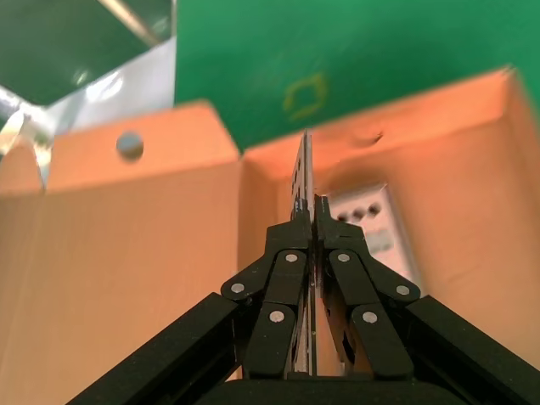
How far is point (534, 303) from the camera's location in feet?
0.618

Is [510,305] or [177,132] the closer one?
[510,305]

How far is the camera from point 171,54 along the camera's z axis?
2.080 ft

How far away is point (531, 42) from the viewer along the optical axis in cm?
24.2

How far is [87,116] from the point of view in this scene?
2.194 ft

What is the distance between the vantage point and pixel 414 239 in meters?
0.228

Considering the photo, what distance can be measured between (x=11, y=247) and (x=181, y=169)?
14.0 cm

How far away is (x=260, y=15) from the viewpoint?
380mm

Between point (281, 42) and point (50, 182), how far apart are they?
0.233 meters

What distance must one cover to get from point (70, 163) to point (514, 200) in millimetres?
308

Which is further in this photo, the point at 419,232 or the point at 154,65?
the point at 154,65

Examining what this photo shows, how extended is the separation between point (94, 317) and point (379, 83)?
0.863 ft

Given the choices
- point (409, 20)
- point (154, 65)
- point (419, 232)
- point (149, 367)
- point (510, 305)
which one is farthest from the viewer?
point (154, 65)

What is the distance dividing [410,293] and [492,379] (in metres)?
0.032

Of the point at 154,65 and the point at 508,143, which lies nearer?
the point at 508,143

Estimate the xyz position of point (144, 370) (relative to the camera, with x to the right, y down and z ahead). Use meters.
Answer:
(-0.027, 0.036, 0.081)

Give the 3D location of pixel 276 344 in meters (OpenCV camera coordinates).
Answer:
(0.002, 0.033, 0.085)

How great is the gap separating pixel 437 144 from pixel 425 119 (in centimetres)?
2.3

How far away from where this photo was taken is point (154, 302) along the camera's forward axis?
234 millimetres

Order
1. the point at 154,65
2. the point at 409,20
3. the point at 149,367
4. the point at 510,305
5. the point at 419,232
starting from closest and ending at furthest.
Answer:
the point at 149,367
the point at 510,305
the point at 419,232
the point at 409,20
the point at 154,65

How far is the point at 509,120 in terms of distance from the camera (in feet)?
0.733

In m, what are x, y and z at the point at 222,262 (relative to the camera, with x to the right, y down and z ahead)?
(-0.029, 0.037, 0.230)

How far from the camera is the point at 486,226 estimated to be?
0.695ft
